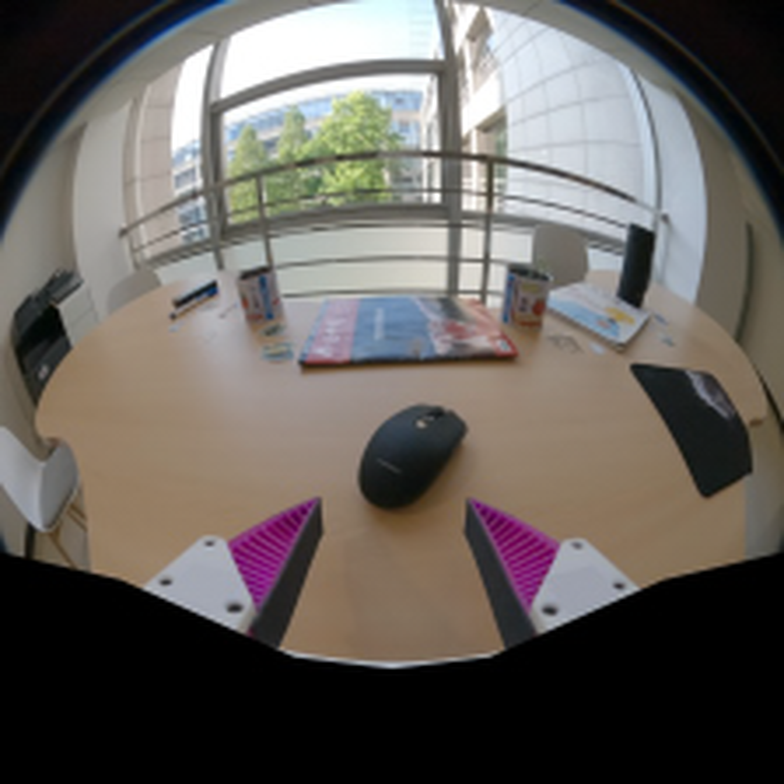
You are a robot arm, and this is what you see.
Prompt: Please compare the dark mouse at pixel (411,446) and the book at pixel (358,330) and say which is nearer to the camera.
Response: the dark mouse

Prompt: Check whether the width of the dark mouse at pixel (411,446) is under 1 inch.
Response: no

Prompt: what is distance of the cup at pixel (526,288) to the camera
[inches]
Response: around 15.5 inches

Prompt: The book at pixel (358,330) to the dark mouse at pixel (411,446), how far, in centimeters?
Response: around 24.8 centimeters

